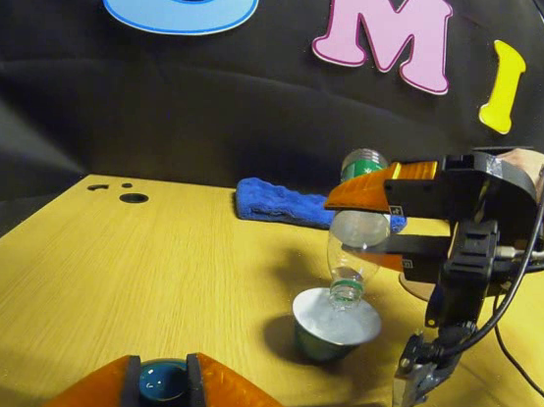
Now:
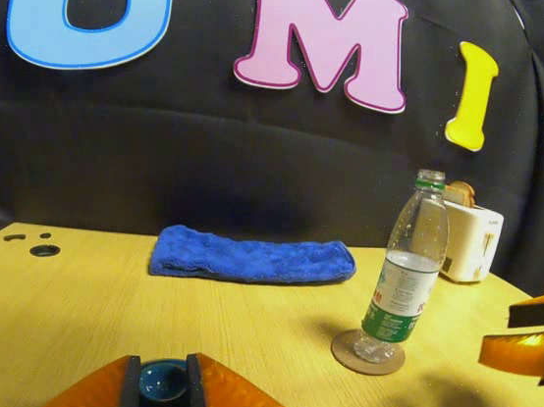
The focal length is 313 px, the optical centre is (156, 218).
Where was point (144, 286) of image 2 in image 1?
[236, 230]
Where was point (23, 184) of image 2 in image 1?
[109, 138]
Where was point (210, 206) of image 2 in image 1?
[284, 164]
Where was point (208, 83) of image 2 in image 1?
[290, 56]
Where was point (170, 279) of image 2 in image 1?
[258, 224]
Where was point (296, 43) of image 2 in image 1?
[363, 29]
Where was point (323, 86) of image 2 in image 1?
[383, 67]
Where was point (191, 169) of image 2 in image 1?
[271, 129]
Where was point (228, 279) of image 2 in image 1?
[308, 224]
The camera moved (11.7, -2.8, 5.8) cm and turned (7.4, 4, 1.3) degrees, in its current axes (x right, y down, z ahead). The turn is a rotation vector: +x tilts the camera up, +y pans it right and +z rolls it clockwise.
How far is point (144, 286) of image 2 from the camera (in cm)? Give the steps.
Match in image 1: (236, 230)
Lens distortion: too large to triangulate
Depth: about 42.7 cm
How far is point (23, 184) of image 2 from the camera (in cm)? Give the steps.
Match in image 1: (109, 138)
Lens distortion: too large to triangulate
Depth: about 56.7 cm
